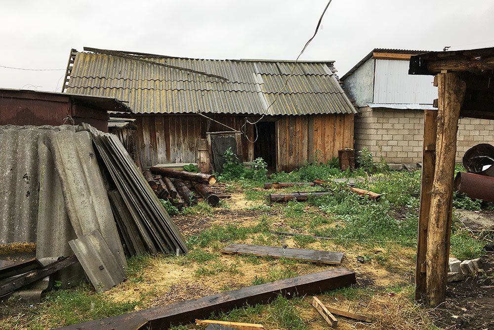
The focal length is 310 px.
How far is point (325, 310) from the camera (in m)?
3.24
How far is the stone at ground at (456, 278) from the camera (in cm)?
393.2
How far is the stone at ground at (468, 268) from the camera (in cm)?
403.9
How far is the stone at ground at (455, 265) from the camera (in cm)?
403.9
